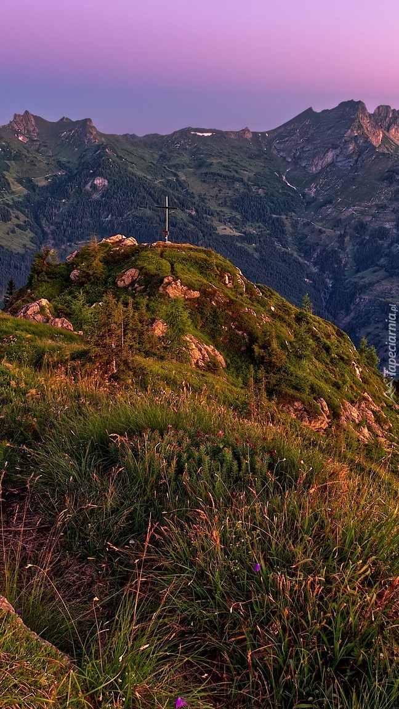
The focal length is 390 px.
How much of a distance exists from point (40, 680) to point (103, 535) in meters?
1.77

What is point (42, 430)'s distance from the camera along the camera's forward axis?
20.4 feet

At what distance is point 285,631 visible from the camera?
291 cm

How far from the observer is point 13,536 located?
4.20 metres

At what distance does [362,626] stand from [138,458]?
9.48ft

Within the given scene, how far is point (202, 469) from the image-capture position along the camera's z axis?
14.9 feet

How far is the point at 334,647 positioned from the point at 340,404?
1389 inches

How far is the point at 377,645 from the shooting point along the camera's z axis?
108 inches

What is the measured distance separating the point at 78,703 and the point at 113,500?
2.00 metres

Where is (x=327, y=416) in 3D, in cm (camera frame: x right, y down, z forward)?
(1094, 527, 3303)

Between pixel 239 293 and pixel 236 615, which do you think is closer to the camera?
pixel 236 615

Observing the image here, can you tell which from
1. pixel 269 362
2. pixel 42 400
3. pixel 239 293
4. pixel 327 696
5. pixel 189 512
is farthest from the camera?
pixel 239 293

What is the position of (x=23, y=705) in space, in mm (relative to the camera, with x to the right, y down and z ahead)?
(-1018, 2027, 2236)

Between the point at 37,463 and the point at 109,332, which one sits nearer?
the point at 37,463

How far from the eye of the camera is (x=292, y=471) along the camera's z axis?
4785 mm

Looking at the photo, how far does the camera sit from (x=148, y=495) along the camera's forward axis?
174 inches

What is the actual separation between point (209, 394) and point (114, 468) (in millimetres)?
13784

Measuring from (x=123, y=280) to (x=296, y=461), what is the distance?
1314 inches

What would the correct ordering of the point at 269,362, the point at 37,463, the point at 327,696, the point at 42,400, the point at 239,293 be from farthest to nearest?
the point at 239,293 > the point at 269,362 > the point at 42,400 > the point at 37,463 > the point at 327,696

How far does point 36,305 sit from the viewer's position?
1058 inches

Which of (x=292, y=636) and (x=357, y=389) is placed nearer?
(x=292, y=636)

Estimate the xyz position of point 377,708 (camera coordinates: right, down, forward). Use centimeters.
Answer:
(115, 228, 250)

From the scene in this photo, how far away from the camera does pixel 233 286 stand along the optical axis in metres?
42.4
